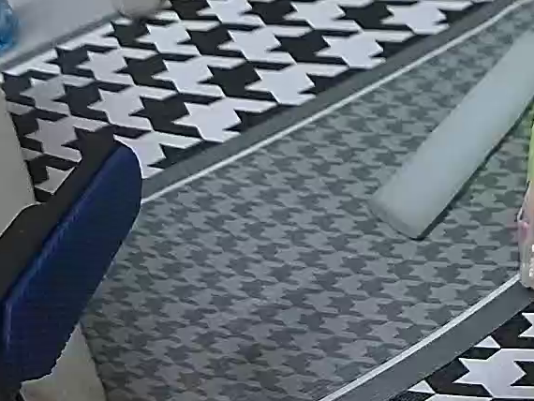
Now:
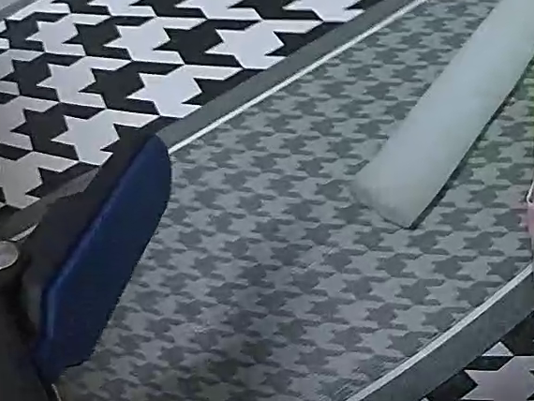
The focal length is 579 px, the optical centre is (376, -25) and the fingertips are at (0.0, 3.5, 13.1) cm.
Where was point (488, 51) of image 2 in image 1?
[491, 97]
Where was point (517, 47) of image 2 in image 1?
[516, 95]
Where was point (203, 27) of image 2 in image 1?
[243, 67]
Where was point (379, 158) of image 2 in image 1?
[393, 182]
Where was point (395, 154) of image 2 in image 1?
[407, 179]
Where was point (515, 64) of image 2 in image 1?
[514, 108]
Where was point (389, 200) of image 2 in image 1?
[401, 216]
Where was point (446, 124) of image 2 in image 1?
[452, 156]
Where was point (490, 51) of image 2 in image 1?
[493, 97]
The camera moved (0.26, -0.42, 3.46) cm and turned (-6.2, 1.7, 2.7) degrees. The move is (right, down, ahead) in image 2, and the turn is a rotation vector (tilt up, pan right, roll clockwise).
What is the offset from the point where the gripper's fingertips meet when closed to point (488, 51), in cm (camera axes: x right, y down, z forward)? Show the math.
Same point in image 1: (491, 97)
Lens distortion: too large to triangulate
Estimated depth ≈ 18.7 cm
Right of the camera = (x − centre x) × depth ÷ focal length = (488 − 376) × 18.7 ÷ 579 = 3.6 cm
Down from the camera = (y − centre y) × depth ÷ focal length = (51 − (-25)) × 18.7 ÷ 579 = 2.5 cm
From the fingertips = (right, down, depth) − fingertips = (3.6, 2.5, 18.7) − (0.0, 3.5, 13.1) = (3.6, -1.0, 5.6) cm
Would the fingertips close on that exact spot? no
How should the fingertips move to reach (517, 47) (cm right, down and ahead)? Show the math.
Same point in image 1: (516, 95)
Lens distortion: too large to triangulate
Estimated depth ≈ 18.9 cm
Right of the camera = (x − centre x) × depth ÷ focal length = (517 − 376) × 18.9 ÷ 579 = 4.6 cm
Down from the camera = (y − centre y) × depth ÷ focal length = (47 − (-25)) × 18.9 ÷ 579 = 2.4 cm
From the fingertips = (right, down, depth) − fingertips = (4.6, 2.4, 18.9) − (0.0, 3.5, 13.1) = (4.6, -1.1, 5.8) cm
Would the fingertips close on that exact spot? no
